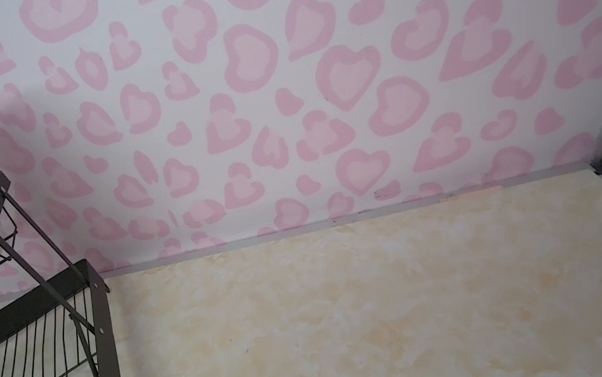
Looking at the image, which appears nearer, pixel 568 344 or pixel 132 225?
pixel 568 344

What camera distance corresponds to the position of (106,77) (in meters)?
0.40

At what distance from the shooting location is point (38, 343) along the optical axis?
42.5cm

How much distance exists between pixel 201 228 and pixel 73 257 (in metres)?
0.27

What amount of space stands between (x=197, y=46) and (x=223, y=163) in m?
0.15

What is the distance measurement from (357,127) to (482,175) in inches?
7.59

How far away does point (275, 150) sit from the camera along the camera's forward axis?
0.48 m

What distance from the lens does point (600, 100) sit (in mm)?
490

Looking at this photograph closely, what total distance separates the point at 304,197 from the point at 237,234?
0.425ft

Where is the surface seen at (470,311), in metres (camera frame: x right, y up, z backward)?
(0.170, -0.122, -0.383)

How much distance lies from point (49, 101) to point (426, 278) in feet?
1.74

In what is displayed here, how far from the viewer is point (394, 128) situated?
0.48 metres

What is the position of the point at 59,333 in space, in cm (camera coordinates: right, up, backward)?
(-37.4, -20.9, -43.4)

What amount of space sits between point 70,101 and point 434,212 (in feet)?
1.70

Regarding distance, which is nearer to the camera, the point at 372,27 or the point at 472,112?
the point at 372,27

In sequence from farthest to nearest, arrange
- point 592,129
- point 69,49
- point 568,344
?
point 592,129, point 69,49, point 568,344

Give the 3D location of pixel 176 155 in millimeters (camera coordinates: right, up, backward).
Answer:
(-185, 46, -470)

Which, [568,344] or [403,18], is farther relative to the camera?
[403,18]

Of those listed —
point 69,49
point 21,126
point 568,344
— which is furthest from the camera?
point 21,126

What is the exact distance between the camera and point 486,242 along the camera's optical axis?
17.61 inches

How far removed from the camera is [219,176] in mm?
494

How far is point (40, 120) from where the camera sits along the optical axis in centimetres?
41.8

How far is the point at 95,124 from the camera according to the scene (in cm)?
43.1
